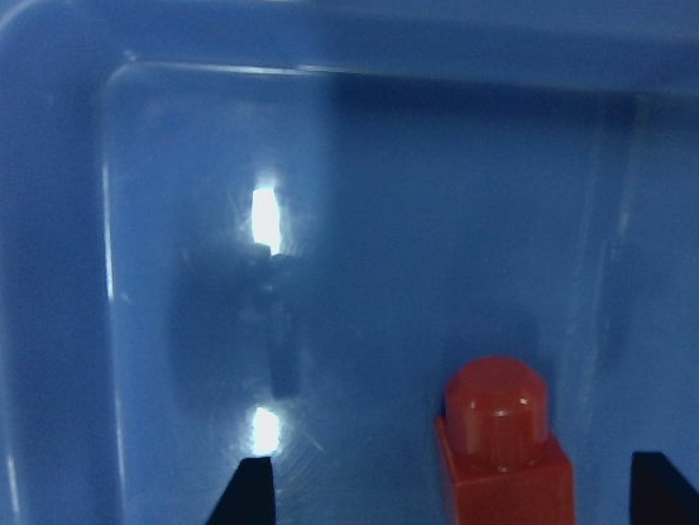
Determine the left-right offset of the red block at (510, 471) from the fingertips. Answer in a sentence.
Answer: The off-center distance of the red block at (510, 471) from the gripper centerline is 0.015 m right.
